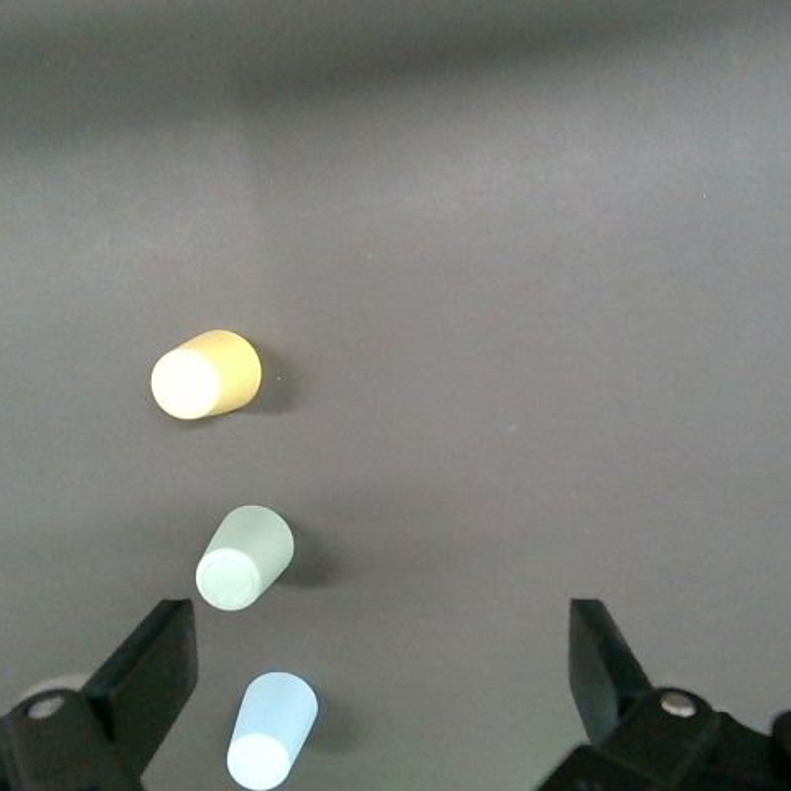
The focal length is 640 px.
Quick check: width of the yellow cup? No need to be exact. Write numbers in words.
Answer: sixty-six millimetres
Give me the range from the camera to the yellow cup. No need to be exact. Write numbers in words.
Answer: five hundred eight millimetres
